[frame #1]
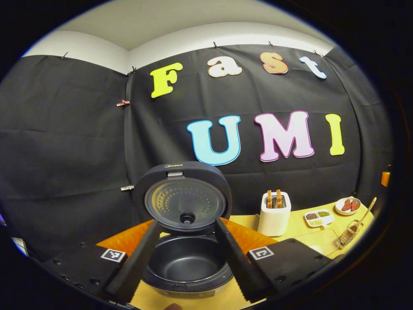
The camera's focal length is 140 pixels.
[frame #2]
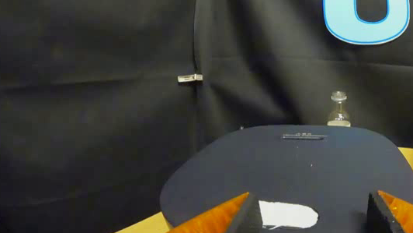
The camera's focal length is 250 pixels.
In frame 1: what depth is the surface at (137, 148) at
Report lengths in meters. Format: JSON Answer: {"value_m": 0.96}
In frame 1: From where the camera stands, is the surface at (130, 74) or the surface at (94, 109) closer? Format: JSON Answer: {"value": "surface at (94, 109)"}
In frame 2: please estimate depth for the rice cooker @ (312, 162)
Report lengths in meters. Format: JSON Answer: {"value_m": 0.22}
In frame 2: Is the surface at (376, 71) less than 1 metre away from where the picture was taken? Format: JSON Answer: {"value": true}
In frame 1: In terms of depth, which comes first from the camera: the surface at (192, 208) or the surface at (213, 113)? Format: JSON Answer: {"value": "surface at (192, 208)"}
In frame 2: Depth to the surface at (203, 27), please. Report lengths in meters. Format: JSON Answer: {"value_m": 1.01}
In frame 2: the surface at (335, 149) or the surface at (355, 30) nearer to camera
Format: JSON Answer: {"value": "surface at (335, 149)"}
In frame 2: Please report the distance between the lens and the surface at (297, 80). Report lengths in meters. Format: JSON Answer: {"value_m": 0.81}
